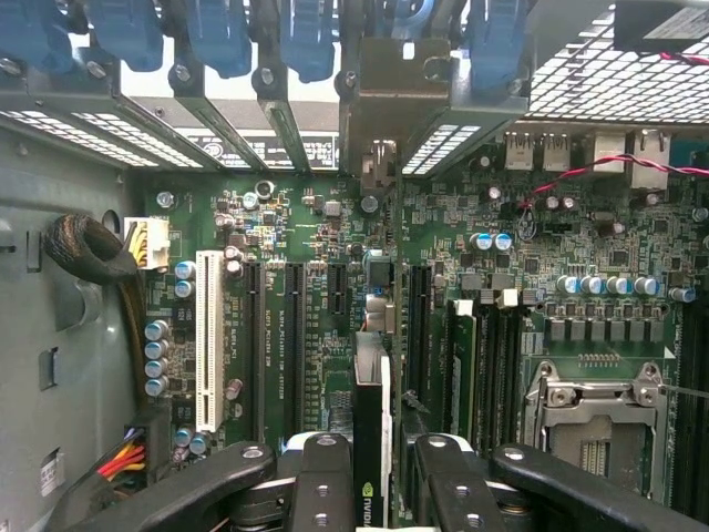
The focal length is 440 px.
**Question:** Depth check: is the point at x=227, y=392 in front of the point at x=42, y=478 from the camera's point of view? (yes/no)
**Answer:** No.

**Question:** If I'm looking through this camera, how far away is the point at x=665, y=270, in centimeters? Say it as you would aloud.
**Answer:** Twenty-two centimetres.

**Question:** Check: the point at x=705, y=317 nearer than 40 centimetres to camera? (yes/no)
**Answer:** Yes.

